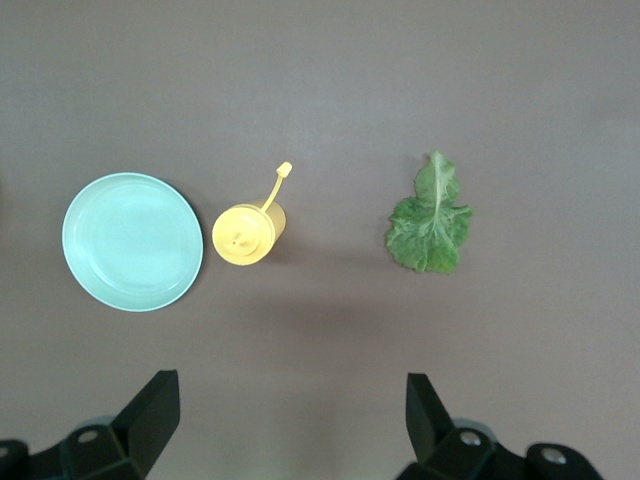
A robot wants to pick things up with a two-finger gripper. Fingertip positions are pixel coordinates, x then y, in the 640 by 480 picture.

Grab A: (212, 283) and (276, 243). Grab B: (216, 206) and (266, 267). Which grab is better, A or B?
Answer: B

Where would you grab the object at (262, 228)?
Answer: [[225, 205], [271, 257]]

